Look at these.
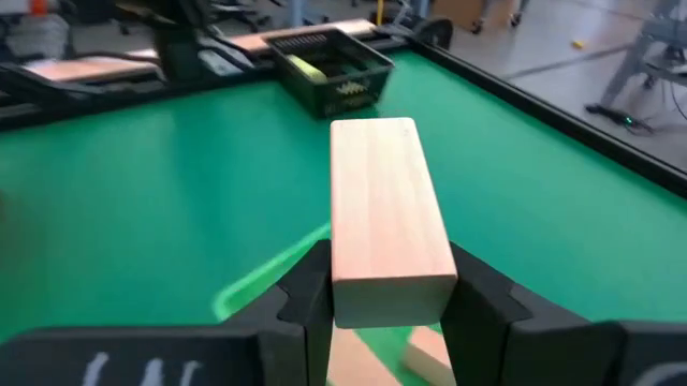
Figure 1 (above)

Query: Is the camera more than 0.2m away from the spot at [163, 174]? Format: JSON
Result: {"value": true}
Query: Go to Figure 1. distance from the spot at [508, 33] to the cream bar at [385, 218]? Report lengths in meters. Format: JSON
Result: {"value_m": 3.633}
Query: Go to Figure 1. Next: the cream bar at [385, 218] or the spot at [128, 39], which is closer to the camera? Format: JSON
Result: {"value": "cream bar at [385, 218]"}
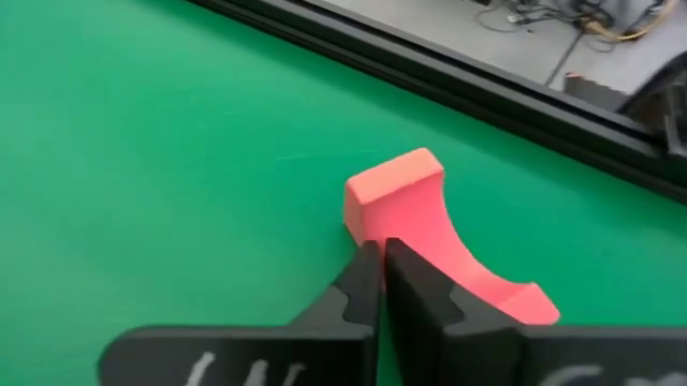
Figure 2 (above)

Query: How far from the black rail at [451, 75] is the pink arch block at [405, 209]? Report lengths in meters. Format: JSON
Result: {"value_m": 0.079}
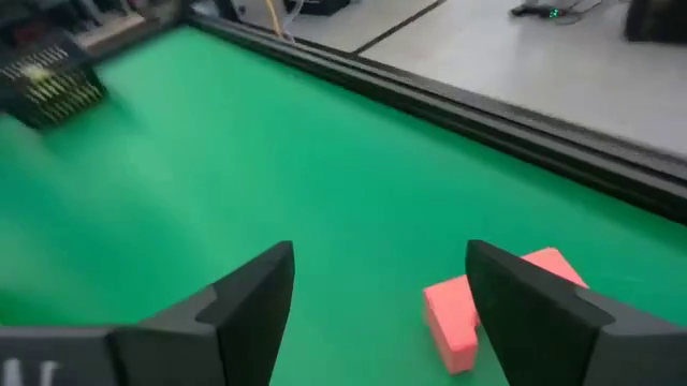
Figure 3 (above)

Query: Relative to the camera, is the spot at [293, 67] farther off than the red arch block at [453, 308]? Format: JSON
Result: {"value": true}
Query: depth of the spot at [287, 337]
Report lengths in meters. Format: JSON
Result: {"value_m": 0.173}
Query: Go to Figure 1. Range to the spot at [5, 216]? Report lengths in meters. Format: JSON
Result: {"value_m": 0.267}
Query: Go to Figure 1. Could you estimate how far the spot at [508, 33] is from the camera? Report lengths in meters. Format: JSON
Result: {"value_m": 3.083}
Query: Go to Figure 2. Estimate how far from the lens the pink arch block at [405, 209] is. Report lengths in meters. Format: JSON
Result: {"value_m": 0.104}
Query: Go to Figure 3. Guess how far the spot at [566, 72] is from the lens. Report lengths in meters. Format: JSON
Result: {"value_m": 1.662}
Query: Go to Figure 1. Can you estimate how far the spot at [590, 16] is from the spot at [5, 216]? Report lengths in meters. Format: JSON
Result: {"value_m": 4.646}
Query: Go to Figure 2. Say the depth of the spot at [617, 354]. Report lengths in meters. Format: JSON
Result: {"value_m": 0.035}
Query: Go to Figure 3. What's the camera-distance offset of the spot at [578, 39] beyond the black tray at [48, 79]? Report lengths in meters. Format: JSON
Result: {"value_m": 1.455}
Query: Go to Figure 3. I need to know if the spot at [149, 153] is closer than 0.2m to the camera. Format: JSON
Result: {"value": false}
